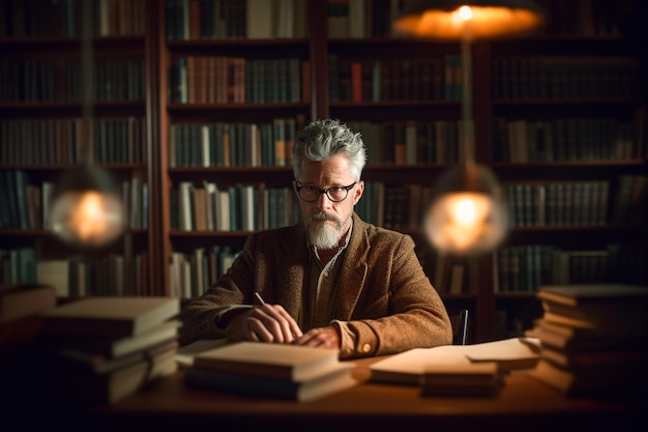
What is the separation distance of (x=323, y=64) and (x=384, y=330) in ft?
7.20

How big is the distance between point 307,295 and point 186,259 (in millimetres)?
1695

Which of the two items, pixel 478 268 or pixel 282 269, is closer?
pixel 282 269

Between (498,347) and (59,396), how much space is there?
923mm

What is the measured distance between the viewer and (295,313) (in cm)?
214

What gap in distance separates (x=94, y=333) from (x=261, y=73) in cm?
262

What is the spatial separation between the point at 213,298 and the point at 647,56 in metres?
2.88

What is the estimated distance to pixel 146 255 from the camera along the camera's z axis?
3.70m

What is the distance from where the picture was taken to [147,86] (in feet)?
11.8

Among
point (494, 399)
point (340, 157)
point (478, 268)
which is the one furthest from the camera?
point (478, 268)

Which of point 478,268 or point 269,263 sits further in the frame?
point 478,268

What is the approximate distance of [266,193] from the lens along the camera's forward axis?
367 centimetres

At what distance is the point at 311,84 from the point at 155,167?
3.04 feet

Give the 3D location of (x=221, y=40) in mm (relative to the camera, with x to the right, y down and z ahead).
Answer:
(-547, -928, 3637)

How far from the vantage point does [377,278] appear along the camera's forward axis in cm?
210

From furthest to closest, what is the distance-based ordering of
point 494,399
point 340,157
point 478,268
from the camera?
point 478,268
point 340,157
point 494,399

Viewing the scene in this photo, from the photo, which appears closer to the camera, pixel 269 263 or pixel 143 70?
pixel 269 263

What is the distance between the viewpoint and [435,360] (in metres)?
1.41

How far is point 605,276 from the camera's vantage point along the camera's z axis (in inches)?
141

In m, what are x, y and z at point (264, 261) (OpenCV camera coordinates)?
(-0.19, 0.15, 2.22)

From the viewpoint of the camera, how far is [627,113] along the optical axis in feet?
12.5

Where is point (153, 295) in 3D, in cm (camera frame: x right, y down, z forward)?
(-90, 42, 363)

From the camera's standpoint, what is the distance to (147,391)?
1.26 m
